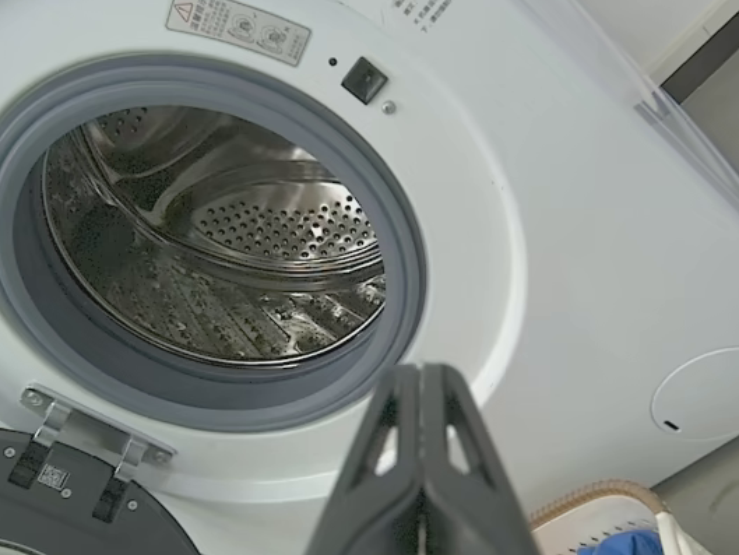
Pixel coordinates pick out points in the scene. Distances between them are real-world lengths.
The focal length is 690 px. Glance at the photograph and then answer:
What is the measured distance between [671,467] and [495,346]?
0.22m

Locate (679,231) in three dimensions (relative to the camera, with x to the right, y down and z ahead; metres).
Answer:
(0.214, -0.032, 0.474)

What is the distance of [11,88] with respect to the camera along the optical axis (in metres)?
0.46

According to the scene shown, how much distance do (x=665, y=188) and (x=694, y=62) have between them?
0.63 metres

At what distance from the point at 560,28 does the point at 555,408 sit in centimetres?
30.6

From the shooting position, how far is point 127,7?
0.43m

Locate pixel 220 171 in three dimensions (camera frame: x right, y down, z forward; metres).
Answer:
(-0.187, -0.131, 0.896)

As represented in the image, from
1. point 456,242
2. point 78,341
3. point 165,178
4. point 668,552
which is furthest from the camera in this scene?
point 165,178

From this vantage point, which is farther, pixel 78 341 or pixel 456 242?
pixel 78 341

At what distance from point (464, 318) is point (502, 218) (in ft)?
0.30

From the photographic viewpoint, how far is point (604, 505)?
54.0 cm

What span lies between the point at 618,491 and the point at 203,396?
0.38 m

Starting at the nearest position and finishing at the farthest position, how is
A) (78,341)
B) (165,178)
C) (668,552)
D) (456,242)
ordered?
(668,552) < (456,242) < (78,341) < (165,178)

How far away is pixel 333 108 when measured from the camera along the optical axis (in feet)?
1.50

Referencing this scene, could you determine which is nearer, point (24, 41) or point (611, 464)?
point (24, 41)

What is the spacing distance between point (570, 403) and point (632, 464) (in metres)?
0.11

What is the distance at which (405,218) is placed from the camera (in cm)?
49.9

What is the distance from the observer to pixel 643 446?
600 millimetres

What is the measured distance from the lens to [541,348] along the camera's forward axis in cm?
53.9

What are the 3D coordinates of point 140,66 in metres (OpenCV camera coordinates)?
(-0.141, -0.129, 0.448)

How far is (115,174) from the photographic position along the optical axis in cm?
89.3

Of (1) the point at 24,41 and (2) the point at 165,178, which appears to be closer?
(1) the point at 24,41

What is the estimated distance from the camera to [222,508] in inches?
26.78
